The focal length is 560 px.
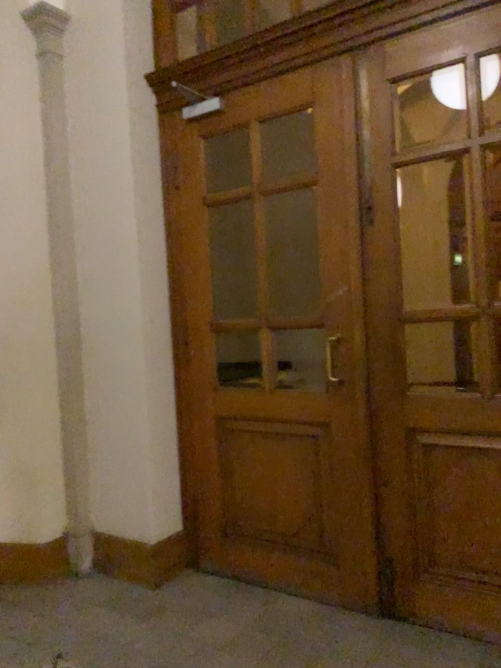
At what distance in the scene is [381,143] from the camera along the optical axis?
255cm

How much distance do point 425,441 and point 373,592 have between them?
2.54ft

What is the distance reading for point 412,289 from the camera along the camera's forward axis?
251cm

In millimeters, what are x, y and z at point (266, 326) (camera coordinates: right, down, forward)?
(86, -3, 2859)

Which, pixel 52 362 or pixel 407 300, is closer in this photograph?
pixel 407 300

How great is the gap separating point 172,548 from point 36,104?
268 cm

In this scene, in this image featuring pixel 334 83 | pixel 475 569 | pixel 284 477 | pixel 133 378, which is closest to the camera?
pixel 475 569

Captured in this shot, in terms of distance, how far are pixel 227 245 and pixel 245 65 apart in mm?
923

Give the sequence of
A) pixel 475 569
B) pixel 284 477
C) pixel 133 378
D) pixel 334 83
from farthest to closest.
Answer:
pixel 133 378, pixel 284 477, pixel 334 83, pixel 475 569

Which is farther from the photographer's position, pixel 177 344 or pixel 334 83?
pixel 177 344

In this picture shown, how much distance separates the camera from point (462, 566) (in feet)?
7.99

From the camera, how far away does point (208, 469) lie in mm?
3158

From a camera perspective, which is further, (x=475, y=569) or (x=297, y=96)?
(x=297, y=96)

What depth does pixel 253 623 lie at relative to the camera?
8.58ft

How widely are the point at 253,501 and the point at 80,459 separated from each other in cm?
107

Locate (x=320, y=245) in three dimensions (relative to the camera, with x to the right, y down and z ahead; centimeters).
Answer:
(34, -39, 269)

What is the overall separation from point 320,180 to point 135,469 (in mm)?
1881

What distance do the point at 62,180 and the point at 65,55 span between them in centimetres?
72

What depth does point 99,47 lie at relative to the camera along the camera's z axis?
3.24 m

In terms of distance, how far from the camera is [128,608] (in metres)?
2.82

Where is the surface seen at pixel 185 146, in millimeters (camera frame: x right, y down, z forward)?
(-375, -1056, 3270)

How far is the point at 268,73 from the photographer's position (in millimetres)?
2799

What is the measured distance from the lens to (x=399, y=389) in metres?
2.54
